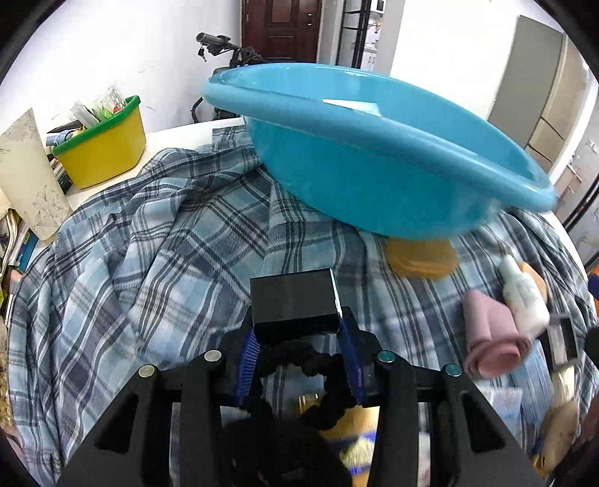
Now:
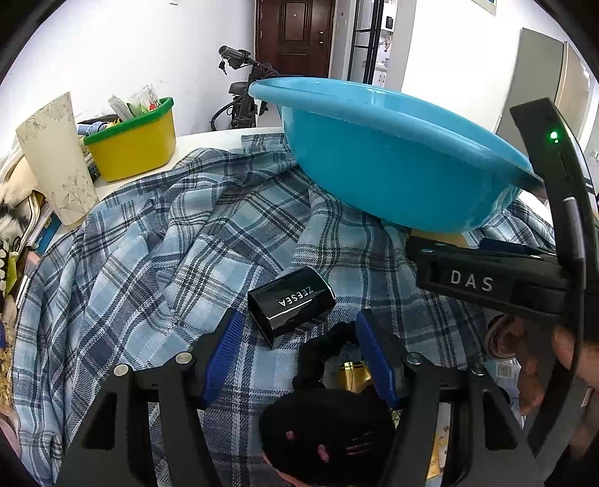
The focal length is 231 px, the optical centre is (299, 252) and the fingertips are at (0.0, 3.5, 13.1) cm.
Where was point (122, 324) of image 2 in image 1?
[92, 349]
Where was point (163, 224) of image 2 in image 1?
[126, 239]
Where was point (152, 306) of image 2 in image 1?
[117, 331]
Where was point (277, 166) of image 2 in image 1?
[243, 164]
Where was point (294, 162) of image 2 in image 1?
[260, 160]
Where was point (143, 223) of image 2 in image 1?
[105, 241]
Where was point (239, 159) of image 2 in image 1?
[204, 159]
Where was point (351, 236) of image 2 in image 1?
[317, 247]
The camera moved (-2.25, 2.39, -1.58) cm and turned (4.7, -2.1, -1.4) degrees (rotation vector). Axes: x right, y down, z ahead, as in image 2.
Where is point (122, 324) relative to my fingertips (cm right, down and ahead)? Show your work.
Same point in image 1: (92, 349)
Lens distortion: too large to triangulate
Depth by eye ≈ 11.2 cm
Right of the camera ≈ -11.6 cm
Down from the camera ≈ 4.6 cm
Offset = (right, down, depth) − fingertips = (-11.6, 4.6, 11.2) − (0.0, 3.5, 13.1) = (-11.6, 1.1, -1.9) cm
Is that point where the fingertips would close? no
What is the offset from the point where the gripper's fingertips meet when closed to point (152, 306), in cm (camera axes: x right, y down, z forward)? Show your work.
Same point in image 1: (117, 331)
Lens distortion: too large to triangulate
Depth by eye ≈ 12.8 cm
Right of the camera ≈ -9.8 cm
Down from the camera ≈ 3.6 cm
Offset = (right, down, depth) − fingertips = (-9.8, 3.6, 12.8) − (0.0, 3.5, 13.1) = (-9.8, 0.1, -0.3) cm
Is that point where the fingertips would close? no
